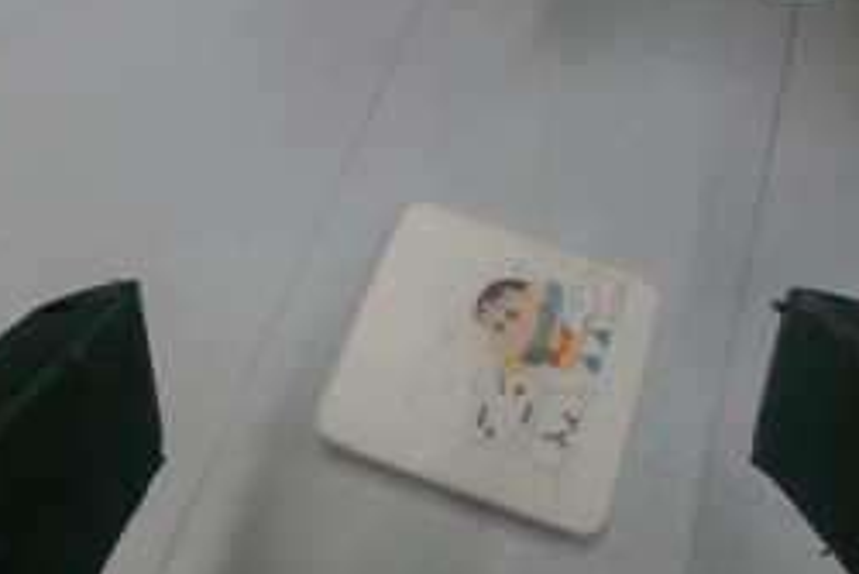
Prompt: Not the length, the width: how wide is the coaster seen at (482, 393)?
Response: approximately 2.3 inches

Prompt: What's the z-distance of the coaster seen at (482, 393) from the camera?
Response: approximately 5.9 inches

